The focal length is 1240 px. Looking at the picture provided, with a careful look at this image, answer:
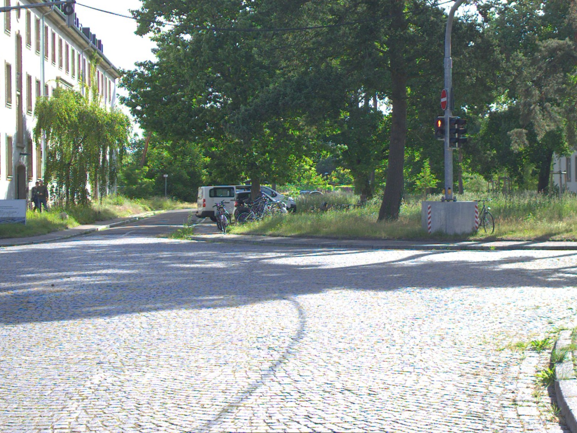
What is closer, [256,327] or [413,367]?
[413,367]

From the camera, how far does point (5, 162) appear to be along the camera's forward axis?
55478 mm

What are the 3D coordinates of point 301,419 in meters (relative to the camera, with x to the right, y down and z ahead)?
(0.09, 1.35, 8.28)

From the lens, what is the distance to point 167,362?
10.9 metres

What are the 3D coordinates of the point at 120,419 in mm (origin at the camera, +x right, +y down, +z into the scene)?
(-1122, 1344, 8260)

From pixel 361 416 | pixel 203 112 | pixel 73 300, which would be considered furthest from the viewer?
pixel 203 112

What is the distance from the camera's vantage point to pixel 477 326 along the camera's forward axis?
1398 centimetres

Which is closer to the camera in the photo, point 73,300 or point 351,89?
point 73,300

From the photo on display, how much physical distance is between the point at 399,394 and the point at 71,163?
57.1 m

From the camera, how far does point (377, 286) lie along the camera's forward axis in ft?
63.6

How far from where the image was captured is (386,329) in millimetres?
13566

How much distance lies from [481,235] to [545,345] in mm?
22548

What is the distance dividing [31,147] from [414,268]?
139 feet

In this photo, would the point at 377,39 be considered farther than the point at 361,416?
Yes

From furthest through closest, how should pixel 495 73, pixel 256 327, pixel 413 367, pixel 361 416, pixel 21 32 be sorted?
pixel 21 32
pixel 495 73
pixel 256 327
pixel 413 367
pixel 361 416

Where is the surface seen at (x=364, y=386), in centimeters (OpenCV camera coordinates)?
(60, 133, 971)

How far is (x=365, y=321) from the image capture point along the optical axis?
14.4 meters

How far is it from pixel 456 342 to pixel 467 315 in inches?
106

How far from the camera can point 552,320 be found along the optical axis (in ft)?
48.5

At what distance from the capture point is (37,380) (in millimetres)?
10056

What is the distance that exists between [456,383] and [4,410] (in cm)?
365

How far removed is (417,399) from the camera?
9.26m

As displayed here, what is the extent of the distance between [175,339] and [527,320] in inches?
180
